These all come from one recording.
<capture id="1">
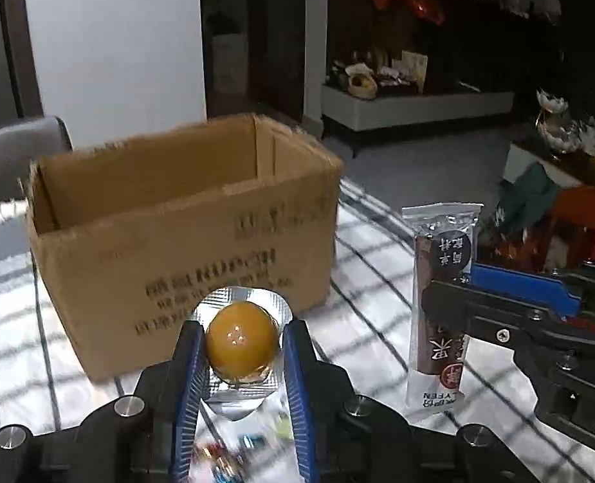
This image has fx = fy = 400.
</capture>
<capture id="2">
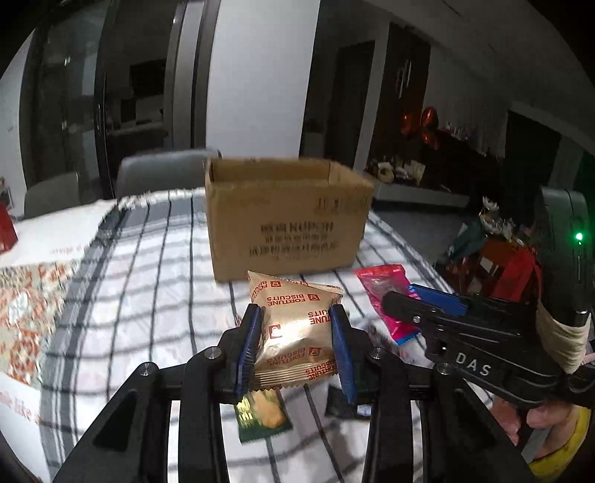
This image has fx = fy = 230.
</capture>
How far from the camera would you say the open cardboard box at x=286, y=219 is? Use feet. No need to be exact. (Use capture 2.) Around 1 ft.
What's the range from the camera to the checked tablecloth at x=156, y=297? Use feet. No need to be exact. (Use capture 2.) The checked tablecloth at x=156, y=297 sits about 1 ft away.
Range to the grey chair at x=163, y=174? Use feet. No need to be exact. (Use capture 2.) The camera is 2 ft from the grey chair at x=163, y=174.
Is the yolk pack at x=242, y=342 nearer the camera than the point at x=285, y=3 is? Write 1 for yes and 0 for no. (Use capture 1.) 1
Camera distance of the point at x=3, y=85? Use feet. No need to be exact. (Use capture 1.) The camera is 3 ft from the point at x=3, y=85.
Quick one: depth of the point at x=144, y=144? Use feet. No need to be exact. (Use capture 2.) 8 ft from the camera.
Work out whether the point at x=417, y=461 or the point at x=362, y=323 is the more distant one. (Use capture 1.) The more distant is the point at x=362, y=323.
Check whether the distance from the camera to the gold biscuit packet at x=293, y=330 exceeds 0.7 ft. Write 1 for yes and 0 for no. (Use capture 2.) 0
